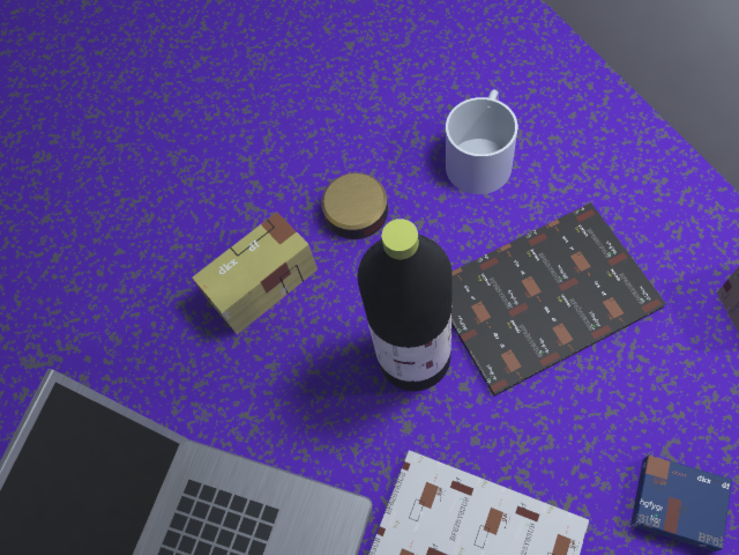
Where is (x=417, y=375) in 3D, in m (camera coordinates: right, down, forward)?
(0.053, 0.108, 0.822)

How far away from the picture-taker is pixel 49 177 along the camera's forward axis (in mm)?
1058

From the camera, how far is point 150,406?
2.959ft

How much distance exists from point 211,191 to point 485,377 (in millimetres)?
451

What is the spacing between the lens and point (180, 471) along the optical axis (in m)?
0.853

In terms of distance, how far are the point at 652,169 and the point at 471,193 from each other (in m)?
0.241

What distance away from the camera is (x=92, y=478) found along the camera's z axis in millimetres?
755

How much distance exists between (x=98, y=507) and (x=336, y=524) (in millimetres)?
248

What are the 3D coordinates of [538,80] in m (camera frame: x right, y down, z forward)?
(0.240, -0.280, 1.051)

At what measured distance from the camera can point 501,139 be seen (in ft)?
3.250

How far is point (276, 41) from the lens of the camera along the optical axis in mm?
1126

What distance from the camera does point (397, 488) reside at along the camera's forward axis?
2.697ft

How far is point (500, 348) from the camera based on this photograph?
880 millimetres

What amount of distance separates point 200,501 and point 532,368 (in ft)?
1.339

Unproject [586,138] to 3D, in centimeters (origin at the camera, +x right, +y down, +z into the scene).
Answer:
(29.4, -18.9, 100.4)

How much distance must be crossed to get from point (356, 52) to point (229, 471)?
0.624 m

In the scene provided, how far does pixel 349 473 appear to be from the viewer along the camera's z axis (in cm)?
84.6
